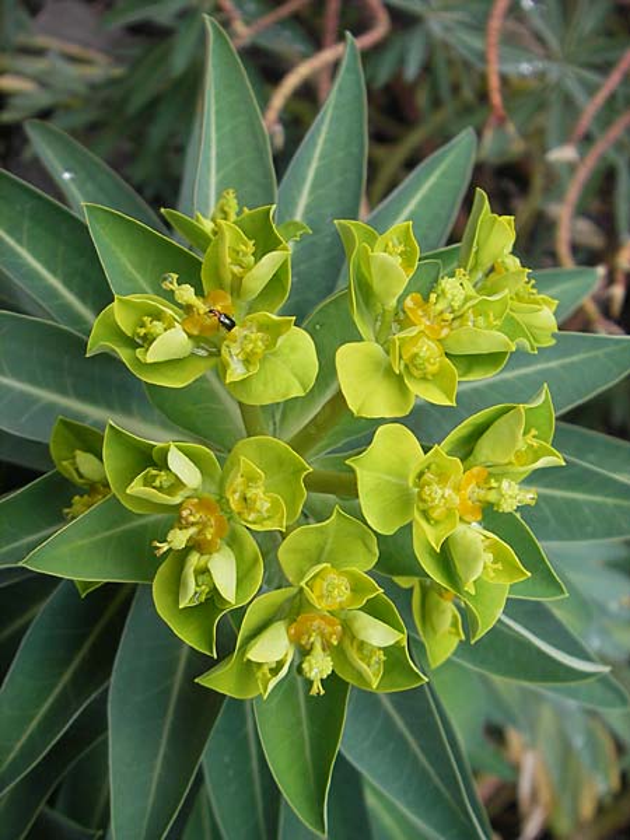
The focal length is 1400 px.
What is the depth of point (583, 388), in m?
0.333
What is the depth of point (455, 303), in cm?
25.4
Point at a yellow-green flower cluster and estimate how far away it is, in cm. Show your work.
Pixel: (217, 314)
Opposite edges: (88, 353), (290, 280)
Apparent span = √((290 − 88)² + (353 − 280)²) = 215 px
Actual span ≈ 3.8 cm
Depth = focal length × actual span ÷ apparent span = 1400 × 3.8 ÷ 215 = 24.7 cm
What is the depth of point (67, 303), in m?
0.307
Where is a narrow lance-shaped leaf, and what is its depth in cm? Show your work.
Pixel: (317, 178)
Opposite edges: (300, 315), (353, 41)
Apparent span = √((353 − 300)² + (315 − 41)²) = 279 px
Actual span ≈ 6.8 cm
Depth = focal length × actual span ÷ apparent span = 1400 × 6.8 ÷ 279 = 34.1 cm
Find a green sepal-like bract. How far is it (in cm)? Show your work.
Pixel: (161, 352)
Opposite edges: (101, 314), (205, 371)
Apparent span = √((205 − 101)² + (371 − 314)²) = 119 px
Actual span ≈ 2.1 cm
Depth = focal length × actual span ÷ apparent span = 1400 × 2.1 ÷ 119 = 24.7 cm
